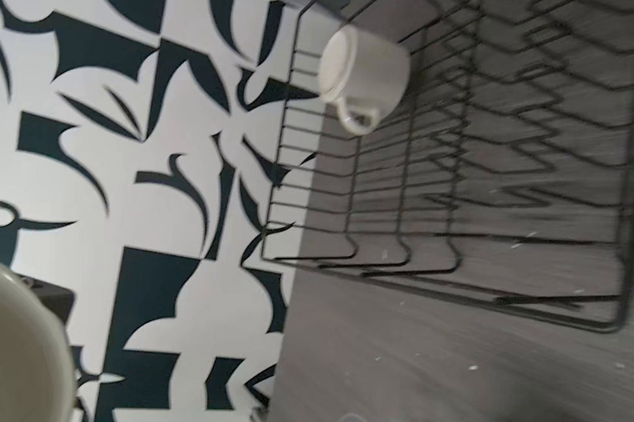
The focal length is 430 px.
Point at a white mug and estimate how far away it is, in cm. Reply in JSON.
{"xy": [362, 67], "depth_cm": 47.8}
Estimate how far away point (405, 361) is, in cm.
47.7
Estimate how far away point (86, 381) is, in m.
0.697
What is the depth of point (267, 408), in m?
0.825
